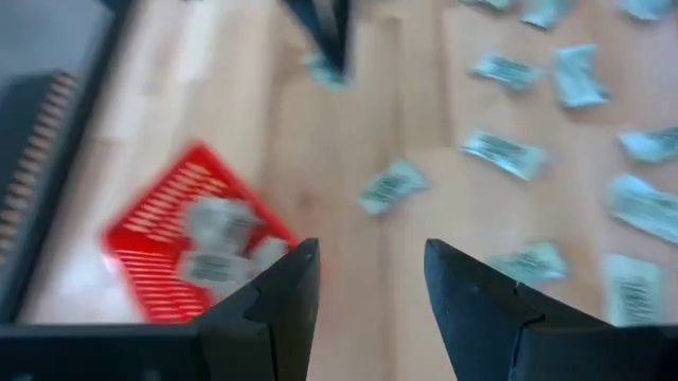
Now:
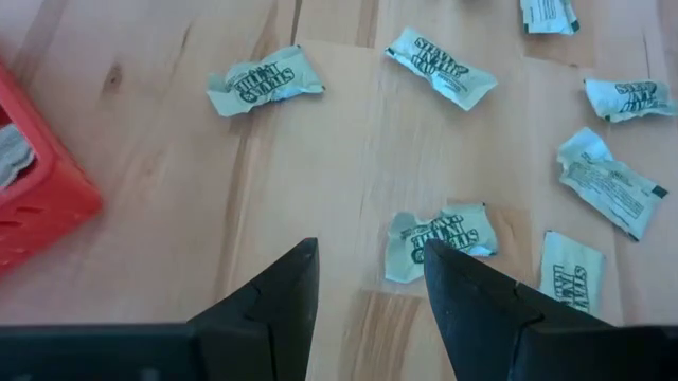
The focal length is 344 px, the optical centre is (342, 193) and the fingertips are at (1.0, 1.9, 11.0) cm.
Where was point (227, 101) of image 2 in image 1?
[371, 204]
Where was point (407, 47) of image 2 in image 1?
[476, 143]
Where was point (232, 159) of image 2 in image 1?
[382, 240]
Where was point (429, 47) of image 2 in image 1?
[492, 140]
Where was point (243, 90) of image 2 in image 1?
[379, 195]
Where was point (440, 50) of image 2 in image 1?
[500, 140]
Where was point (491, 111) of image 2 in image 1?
[549, 174]
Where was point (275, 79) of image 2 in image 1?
[397, 183]
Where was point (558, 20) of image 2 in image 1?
[589, 94]
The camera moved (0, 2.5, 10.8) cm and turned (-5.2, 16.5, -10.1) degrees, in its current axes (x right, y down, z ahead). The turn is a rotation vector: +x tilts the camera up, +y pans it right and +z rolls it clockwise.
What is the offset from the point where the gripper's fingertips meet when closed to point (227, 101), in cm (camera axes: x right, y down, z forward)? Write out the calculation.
Match in image 1: (371, 204)
Lens distortion: small
Corrected for the turn = (371, 204) rotated by (5.2, -16.5, 10.1) degrees = (272, 169)
Parallax in y = 169 - 101 = 68 px
Pixels from centre = 169 - 193 = -24 px
Depth = (focal length * move down - pixels from centre * move ahead) / parallax = (344 * 2.5 - (-24) * 10.8) / 68 = (860 - (-259.2)) / 68 = 1119.2 / 68 = 16.5 cm
Right of the camera = (x - centre x) * depth / focal length = (227 - 342) * 16.5 / 344 = -5.5 cm
Down from the camera = (y - centre y) * depth / focal length = (101 - 193) * 16.5 / 344 = -4.4 cm
Offset = (right, down, depth) - fingertips = (-5.5, -4.4, 16.5) - (1.0, 1.9, 11.0) = (-6.5, -6.3, 5.5) cm
Between the fingers? no
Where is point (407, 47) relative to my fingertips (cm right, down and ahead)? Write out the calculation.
Match in image 1: (476, 143)
Lens distortion: small
Corrected for the turn = (476, 143) rotated by (5.2, -16.5, 10.1) degrees = (381, 130)
Parallax in y = 130 - 47 = 83 px
Pixels from centre = 130 - 193 = -63 px
Depth = (focal length * move down - pixels from centre * move ahead) / parallax = (344 * 2.5 - (-63) * 10.8) / 83 = (860 - (-680.4)) / 83 = 1540.4 / 83 = 18.6 cm
Right of the camera = (x - centre x) * depth / focal length = (407 - 342) * 18.6 / 344 = 3.5 cm
Down from the camera = (y - centre y) * depth / focal length = (47 - 193) * 18.6 / 344 = -7.9 cm
Offset = (right, down, depth) - fingertips = (3.5, -7.9, 18.6) - (1.0, 1.9, 11.0) = (2.5, -9.8, 7.6) cm
Between the fingers? no
